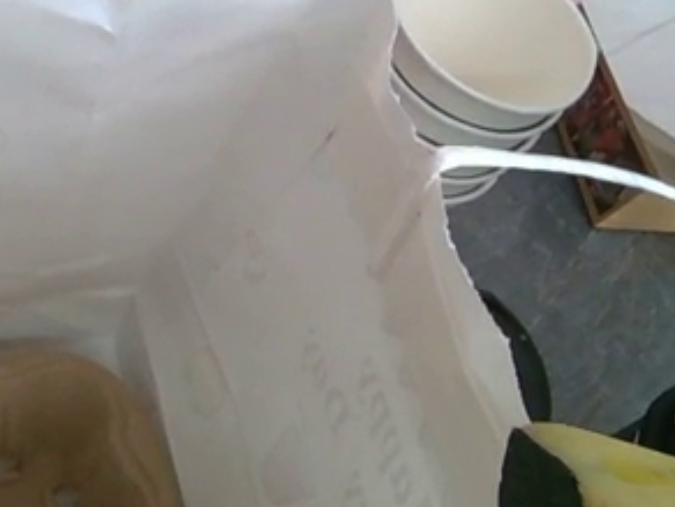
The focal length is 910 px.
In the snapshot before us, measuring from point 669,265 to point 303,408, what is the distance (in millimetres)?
386

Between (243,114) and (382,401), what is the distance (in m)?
0.08

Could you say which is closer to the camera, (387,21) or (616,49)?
(387,21)

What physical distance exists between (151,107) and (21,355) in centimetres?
17.7

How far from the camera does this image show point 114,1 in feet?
0.62

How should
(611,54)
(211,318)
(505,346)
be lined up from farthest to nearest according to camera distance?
(611,54) → (211,318) → (505,346)

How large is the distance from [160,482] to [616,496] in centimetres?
29.0

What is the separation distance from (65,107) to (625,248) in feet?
1.45

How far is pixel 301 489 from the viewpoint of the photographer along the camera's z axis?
27.9 centimetres

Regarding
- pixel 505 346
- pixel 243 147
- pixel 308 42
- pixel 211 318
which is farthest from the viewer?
pixel 211 318

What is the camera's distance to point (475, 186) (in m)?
0.40

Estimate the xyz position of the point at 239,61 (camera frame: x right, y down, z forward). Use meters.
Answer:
(-0.024, -0.048, 0.224)

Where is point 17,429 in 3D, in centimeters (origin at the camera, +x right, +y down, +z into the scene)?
(-13.1, 7.3, 36.6)

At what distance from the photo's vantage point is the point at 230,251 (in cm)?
29.5

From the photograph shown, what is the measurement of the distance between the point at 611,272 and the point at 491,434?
0.40 m

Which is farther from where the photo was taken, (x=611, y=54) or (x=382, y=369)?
(x=611, y=54)

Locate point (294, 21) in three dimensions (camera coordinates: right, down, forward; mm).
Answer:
(-10, -55, 215)

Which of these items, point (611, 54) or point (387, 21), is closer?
point (387, 21)

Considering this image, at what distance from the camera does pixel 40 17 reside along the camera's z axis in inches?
7.23

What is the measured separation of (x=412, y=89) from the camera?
0.35 metres

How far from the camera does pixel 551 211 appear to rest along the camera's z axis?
0.58 m

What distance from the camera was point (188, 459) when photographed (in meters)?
0.34

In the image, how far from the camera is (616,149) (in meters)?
0.57
